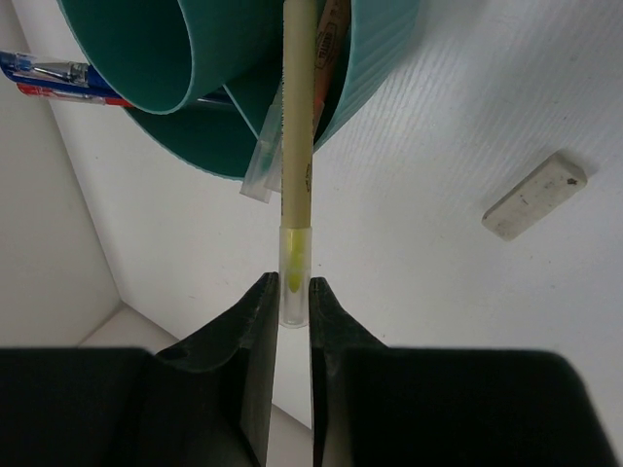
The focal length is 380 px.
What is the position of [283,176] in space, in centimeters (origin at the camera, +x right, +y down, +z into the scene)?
(-0.8, -2.2, 13.3)

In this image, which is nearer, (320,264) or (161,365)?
(161,365)

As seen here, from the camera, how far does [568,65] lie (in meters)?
0.17

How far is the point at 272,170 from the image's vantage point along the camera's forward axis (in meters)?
0.14

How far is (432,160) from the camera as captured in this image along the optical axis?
0.23 meters

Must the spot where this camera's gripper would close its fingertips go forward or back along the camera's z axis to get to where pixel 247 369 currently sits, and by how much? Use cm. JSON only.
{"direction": "back", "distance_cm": 7.7}

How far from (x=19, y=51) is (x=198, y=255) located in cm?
26.8

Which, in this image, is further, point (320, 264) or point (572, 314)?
point (320, 264)

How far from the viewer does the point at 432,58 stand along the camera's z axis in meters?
0.19

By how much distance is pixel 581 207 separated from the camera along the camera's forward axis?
0.657 ft

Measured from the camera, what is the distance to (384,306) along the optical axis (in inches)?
13.35

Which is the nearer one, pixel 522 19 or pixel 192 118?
pixel 522 19

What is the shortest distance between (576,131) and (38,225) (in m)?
0.56

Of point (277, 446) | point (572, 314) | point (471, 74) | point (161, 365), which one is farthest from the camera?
point (277, 446)

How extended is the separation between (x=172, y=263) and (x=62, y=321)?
0.853 feet

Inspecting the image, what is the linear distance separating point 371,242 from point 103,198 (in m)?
0.38

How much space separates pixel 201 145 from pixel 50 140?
1.154 ft

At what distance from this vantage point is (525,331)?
273 mm

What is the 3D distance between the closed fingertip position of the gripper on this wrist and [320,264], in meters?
0.20

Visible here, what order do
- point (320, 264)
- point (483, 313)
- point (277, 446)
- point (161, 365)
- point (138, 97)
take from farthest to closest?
1. point (277, 446)
2. point (320, 264)
3. point (483, 313)
4. point (138, 97)
5. point (161, 365)

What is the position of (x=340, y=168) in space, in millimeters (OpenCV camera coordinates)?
(23, -50, 268)

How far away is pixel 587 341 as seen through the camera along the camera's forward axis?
0.25 metres

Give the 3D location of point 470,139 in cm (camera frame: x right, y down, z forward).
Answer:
(9.0, -5.5, 20.9)

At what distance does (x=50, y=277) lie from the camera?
1.781 feet

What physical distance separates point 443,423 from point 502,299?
268 mm

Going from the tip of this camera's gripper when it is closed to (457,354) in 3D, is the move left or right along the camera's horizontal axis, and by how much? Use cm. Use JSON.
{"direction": "right", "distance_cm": 1.9}

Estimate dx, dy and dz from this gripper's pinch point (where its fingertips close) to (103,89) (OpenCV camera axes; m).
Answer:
(-0.087, -0.085, 0.022)
